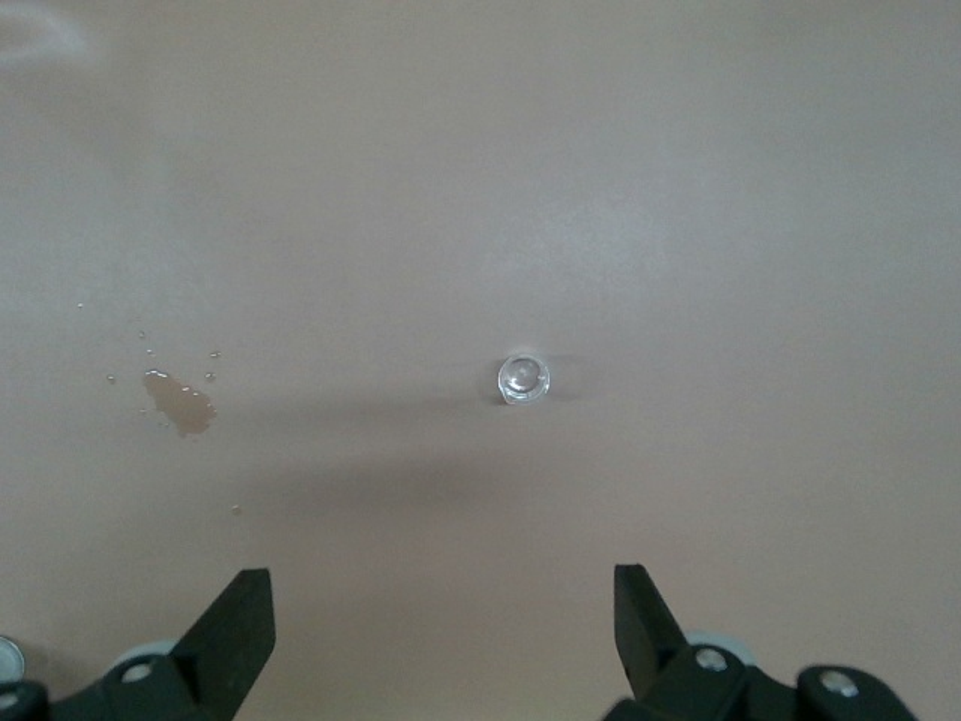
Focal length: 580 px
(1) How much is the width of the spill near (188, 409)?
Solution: 44 millimeters
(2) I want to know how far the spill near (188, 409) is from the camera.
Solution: 651 millimeters
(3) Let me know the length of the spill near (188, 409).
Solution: 89 millimeters
